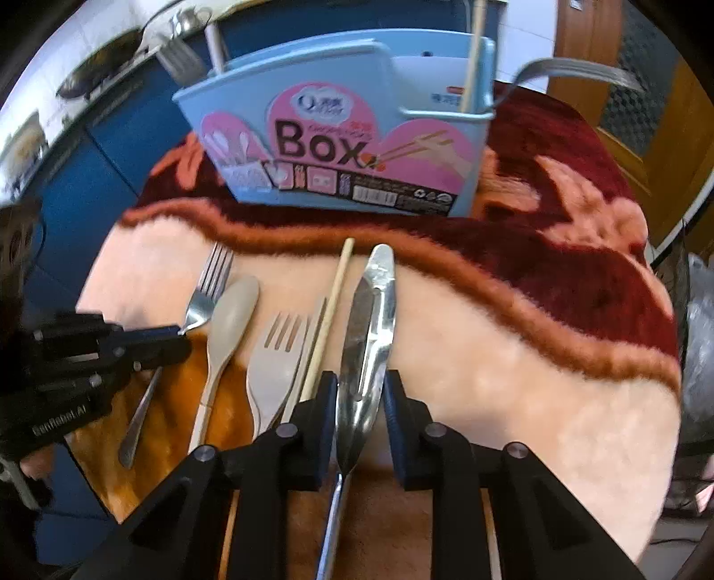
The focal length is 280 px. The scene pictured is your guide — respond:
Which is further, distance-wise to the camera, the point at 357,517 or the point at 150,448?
the point at 150,448

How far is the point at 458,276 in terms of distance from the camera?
13.9 centimetres

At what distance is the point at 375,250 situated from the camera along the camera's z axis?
0.480 feet

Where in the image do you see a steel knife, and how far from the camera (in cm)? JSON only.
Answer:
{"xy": [370, 312], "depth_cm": 12.9}

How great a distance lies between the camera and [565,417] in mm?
99

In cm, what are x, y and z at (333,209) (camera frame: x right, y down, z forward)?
(-1.6, -6.7, 17.3)

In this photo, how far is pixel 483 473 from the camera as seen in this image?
0.06 metres

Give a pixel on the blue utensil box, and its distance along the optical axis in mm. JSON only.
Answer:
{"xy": [348, 134], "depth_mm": 119}

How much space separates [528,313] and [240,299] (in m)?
0.16

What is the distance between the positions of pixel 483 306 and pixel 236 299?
0.452 feet

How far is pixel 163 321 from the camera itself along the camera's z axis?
0.16 metres

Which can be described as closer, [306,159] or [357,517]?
[357,517]

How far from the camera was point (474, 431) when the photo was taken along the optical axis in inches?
4.20

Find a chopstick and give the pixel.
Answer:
(475, 54)

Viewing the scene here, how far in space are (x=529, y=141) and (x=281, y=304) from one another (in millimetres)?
261

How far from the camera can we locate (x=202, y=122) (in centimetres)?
12.4

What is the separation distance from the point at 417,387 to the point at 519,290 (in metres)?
0.08

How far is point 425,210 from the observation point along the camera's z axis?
159 millimetres

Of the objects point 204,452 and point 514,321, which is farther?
point 514,321

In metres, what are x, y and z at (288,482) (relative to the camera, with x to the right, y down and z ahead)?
(-0.020, 0.049, 0.065)
